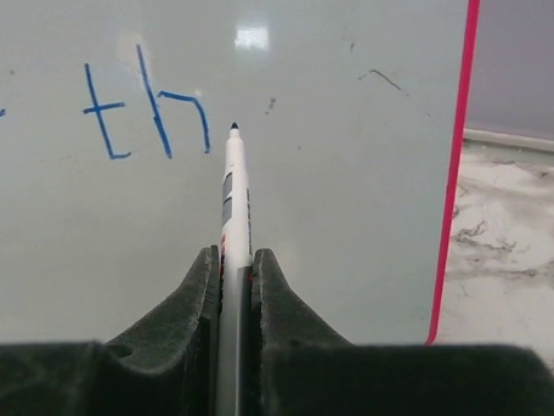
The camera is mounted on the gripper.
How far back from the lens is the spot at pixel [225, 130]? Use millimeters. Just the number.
232

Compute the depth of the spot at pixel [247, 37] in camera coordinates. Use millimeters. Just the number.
211

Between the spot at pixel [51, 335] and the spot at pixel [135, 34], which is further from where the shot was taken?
spot at pixel [51, 335]

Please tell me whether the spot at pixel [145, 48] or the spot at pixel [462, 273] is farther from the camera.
spot at pixel [462, 273]

